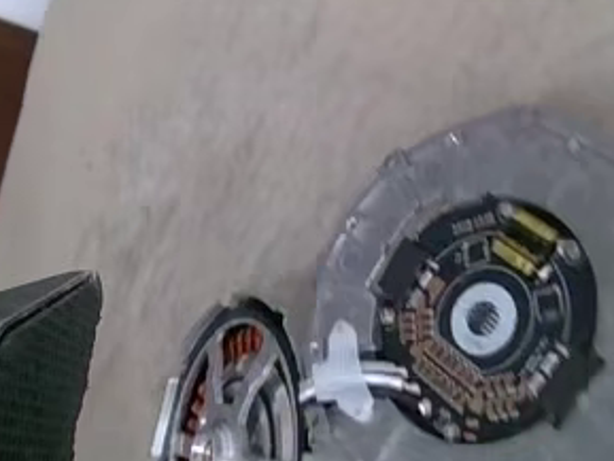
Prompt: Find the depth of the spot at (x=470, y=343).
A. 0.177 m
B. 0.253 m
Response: A

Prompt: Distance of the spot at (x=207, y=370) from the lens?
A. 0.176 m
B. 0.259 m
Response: B

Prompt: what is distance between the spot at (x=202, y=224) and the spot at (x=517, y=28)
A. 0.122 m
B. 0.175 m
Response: B

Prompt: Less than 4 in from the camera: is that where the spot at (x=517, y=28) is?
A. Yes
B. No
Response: B

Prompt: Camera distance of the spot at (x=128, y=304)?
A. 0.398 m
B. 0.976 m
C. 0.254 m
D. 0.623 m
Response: A

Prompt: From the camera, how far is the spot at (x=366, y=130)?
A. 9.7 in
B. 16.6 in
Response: A

